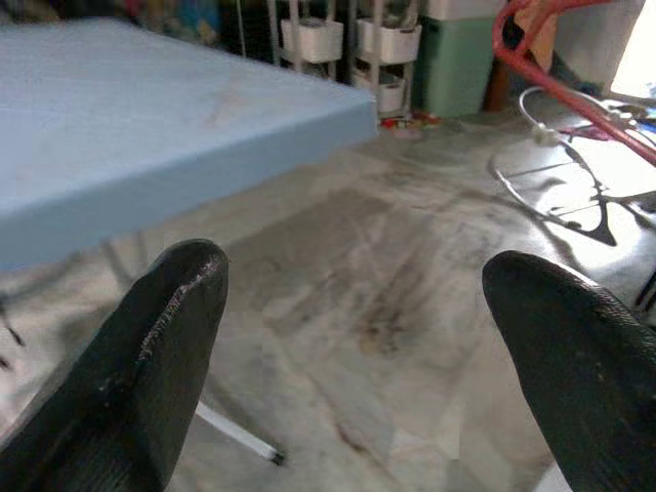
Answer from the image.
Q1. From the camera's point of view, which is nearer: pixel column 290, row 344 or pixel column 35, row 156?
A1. pixel column 35, row 156

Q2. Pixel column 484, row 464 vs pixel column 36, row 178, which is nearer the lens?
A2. pixel column 36, row 178

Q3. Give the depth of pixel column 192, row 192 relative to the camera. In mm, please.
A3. 311

